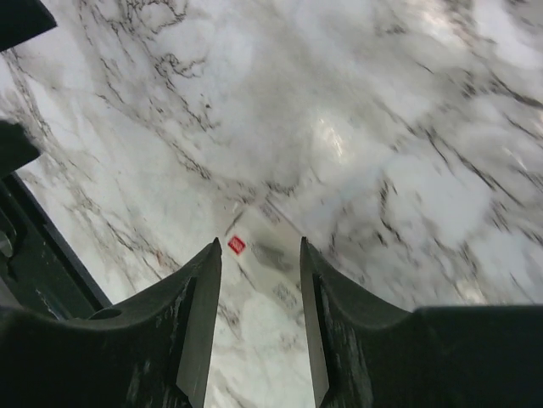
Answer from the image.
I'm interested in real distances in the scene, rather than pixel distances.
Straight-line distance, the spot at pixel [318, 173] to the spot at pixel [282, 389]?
14.5 cm

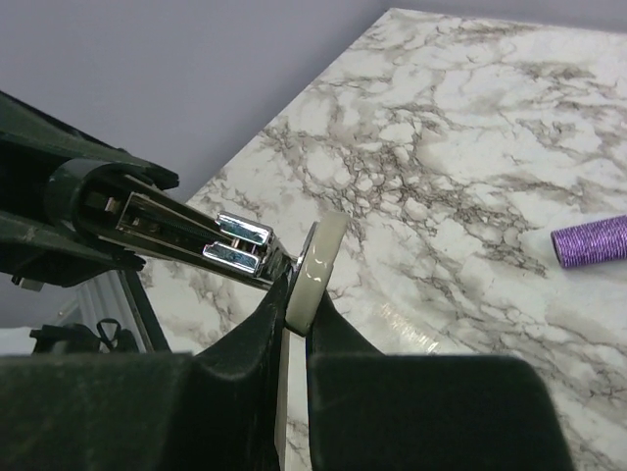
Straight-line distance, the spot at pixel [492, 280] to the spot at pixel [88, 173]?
37.7 cm

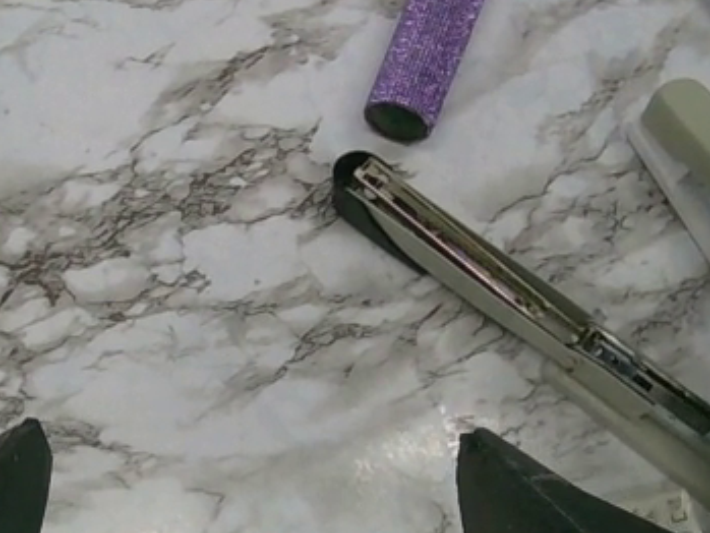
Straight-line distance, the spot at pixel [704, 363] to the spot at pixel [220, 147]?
26.7 cm

